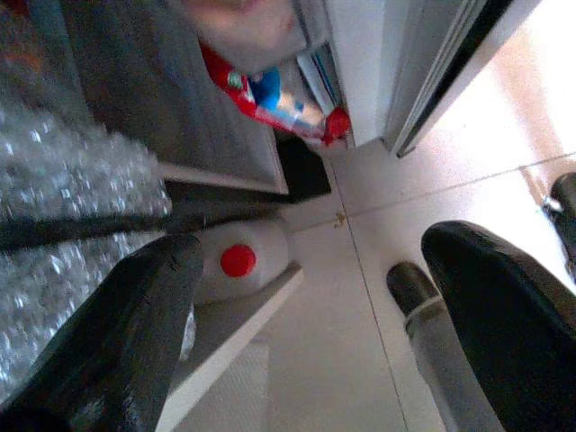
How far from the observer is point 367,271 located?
676mm

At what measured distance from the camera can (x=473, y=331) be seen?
0.274 ft

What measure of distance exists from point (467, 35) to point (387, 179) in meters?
0.520

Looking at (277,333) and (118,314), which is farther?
(277,333)

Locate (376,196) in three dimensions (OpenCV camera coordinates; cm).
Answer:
(15.7, -3.4, 67.5)

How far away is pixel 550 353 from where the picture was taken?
0.199ft

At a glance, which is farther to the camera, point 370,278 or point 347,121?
point 370,278

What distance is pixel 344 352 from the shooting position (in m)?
0.681

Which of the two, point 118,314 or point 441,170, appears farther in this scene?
point 441,170

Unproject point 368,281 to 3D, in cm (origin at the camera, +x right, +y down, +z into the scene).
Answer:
(14.2, 12.2, 67.5)

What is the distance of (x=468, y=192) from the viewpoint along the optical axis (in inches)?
25.19

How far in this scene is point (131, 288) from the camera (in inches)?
2.75

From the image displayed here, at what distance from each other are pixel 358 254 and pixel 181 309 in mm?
617

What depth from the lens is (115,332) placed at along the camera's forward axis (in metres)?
0.062

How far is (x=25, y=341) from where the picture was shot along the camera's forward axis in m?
0.108

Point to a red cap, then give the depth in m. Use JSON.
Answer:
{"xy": [238, 261], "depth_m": 0.499}

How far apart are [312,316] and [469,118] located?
45.4 centimetres

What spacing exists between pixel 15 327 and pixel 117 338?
0.069 meters
